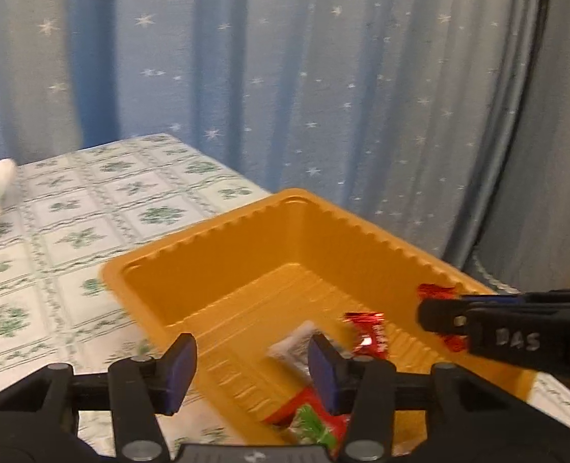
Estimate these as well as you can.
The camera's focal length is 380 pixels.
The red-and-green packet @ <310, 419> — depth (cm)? 19.0 centimeters.
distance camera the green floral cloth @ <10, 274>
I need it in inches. 11.6 inches.
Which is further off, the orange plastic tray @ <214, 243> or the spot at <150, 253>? The orange plastic tray @ <214, 243>.
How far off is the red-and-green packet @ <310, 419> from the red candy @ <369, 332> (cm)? 10.5 centimeters.
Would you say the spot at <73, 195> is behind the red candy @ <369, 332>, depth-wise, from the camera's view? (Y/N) Y.
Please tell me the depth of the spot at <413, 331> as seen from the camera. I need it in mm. 298 millimeters.
